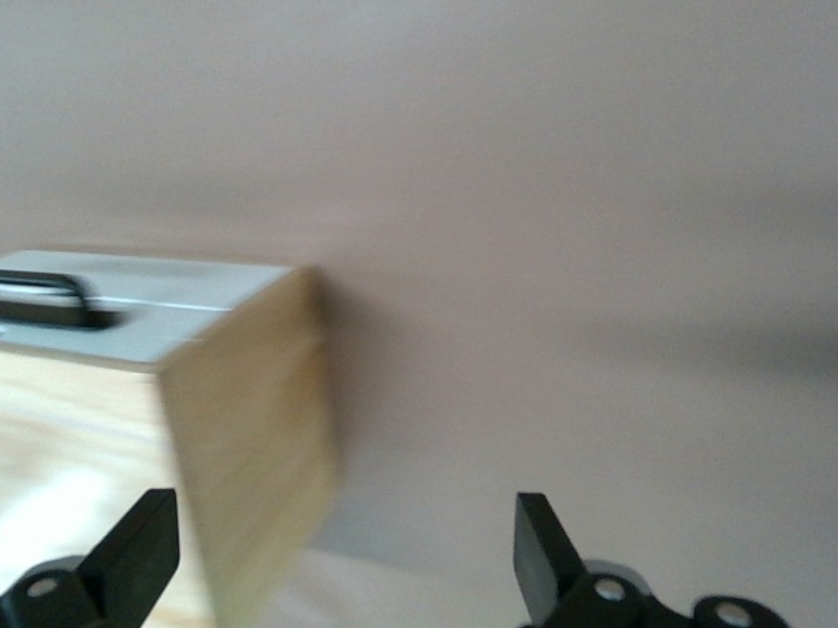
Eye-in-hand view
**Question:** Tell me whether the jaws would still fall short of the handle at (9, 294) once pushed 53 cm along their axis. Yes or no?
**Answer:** No

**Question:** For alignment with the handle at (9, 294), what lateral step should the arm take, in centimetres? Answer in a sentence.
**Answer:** Compared with the fingertips, the handle at (9, 294) sits off to the side by 26.8 cm left.

